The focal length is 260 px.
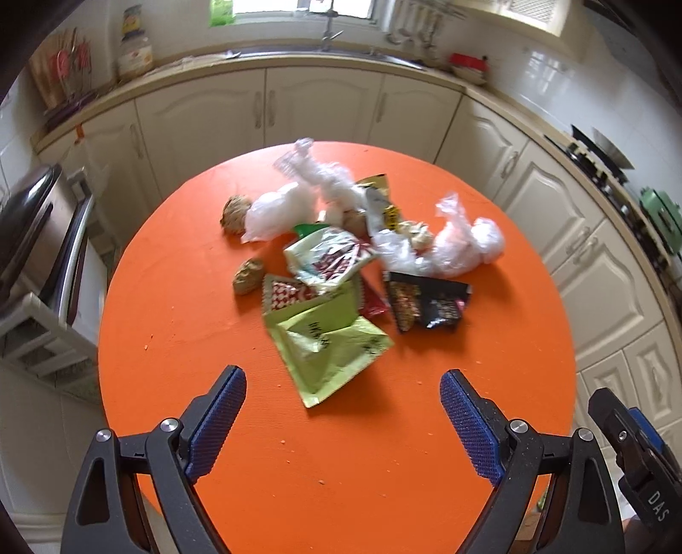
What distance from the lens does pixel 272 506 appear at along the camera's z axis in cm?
15.8

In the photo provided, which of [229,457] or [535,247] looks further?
[535,247]

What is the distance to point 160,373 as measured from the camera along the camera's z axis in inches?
7.69

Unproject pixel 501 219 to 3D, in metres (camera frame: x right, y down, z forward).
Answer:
(0.277, -0.141, 0.394)

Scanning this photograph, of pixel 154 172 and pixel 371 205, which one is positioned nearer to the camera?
pixel 371 205

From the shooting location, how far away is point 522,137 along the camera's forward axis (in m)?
0.688

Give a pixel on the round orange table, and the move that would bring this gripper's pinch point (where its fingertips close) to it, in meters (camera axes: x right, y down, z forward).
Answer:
[263,462], offset (-0.064, 0.095, 0.046)

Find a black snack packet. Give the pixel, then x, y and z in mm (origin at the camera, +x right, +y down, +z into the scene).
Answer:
(426, 305), at (81, 6, 250)

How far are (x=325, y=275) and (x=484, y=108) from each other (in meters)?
1.119

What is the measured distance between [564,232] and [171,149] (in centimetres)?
139.0

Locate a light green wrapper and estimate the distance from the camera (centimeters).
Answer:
[328, 350], 20.8 centimeters

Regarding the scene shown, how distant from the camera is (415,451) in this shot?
19.8 cm

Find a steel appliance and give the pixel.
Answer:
(39, 239)

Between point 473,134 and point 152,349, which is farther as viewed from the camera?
point 473,134

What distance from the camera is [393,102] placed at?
2.687 ft

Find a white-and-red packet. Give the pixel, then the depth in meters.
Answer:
[330,258], 0.245 meters

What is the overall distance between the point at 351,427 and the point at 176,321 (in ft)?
0.631

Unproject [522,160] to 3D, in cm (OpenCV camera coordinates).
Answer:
(67.9, -52.9, 73.7)

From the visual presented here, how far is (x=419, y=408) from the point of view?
220 millimetres

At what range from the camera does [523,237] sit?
0.383 metres

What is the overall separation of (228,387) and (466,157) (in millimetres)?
1278

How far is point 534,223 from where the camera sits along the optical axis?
0.794 meters
